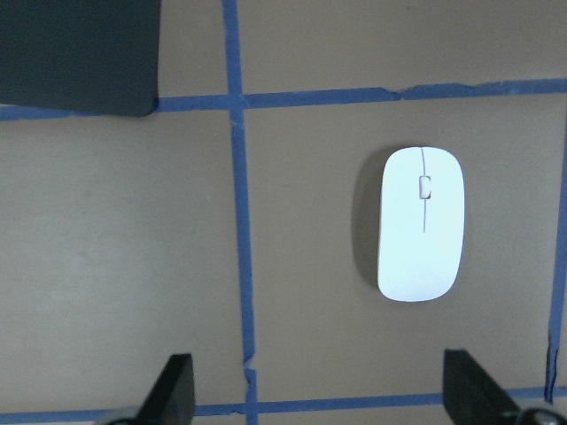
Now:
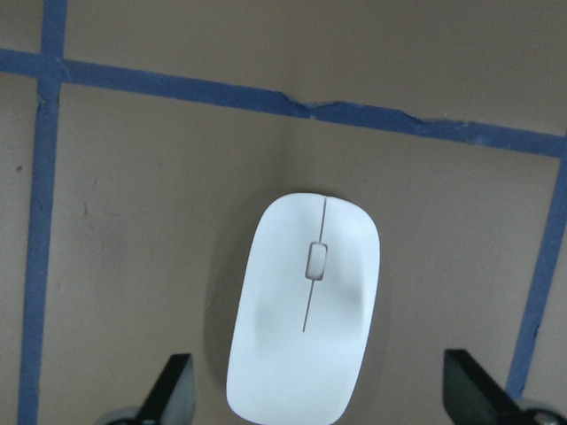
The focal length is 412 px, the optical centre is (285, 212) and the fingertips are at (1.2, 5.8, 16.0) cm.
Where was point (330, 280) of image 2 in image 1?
[435, 197]
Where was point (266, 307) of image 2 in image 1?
[398, 222]
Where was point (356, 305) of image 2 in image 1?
[454, 210]
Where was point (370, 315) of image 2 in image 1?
[463, 215]
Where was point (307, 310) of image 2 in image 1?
[424, 218]
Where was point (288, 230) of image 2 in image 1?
[403, 172]
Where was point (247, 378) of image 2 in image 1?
[392, 271]
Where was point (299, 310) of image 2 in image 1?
[419, 220]
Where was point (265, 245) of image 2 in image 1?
[390, 184]
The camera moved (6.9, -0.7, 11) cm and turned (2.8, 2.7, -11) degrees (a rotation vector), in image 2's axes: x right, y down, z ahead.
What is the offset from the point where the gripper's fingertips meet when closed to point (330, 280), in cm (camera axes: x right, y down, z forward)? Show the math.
Match in image 1: (435, 197)
Lens distortion: small
Corrected for the turn = (435, 197) rotated by (-2.8, -2.7, 11) degrees = (412, 244)
Disparity in x = 412 - 330 = 82 px
Pixels from centre = 412 - 285 = 127 px
Depth = (focal length · move right - pixels from centre · move ahead) / disparity = (412 · 6.9 - 127 · 11) / 82 = (2842.8 - 1397) / 82 = 1445.8 / 82 = 17.6 cm
Right of the camera = (x - centre x) · depth / focal length = (330 - 285) · 17.6 / 412 = 1.9 cm
Down from the camera = (y - centre y) · depth / focal length = (280 - 212) · 17.6 / 412 = 2.9 cm
Offset = (right, down, depth) - fingertips = (1.9, 2.9, 17.6) - (1.2, 5.8, 16.0) = (0.7, -2.9, 1.6) cm
Between the fingers? no
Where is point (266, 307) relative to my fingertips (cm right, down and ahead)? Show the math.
Match in image 1: (398, 222)
Lens distortion: small
Corrected for the turn = (398, 222) rotated by (-2.8, -2.7, 11) degrees = (372, 261)
Disparity in x = 372 - 266 = 106 px
Pixels from centre = 372 - 285 = 87 px
Depth = (focal length · move right - pixels from centre · move ahead) / disparity = (412 · 6.9 - 87 · 11) / 106 = (2842.8 - 957) / 106 = 1885.8 / 106 = 17.8 cm
Right of the camera = (x - centre x) · depth / focal length = (266 - 285) · 17.8 / 412 = -0.8 cm
Down from the camera = (y - centre y) · depth / focal length = (307 - 212) · 17.8 / 412 = 4.1 cm
Offset = (right, down, depth) - fingertips = (-0.8, 4.1, 17.8) - (1.2, 5.8, 16.0) = (-2.0, -1.7, 1.8) cm
Between the fingers? no
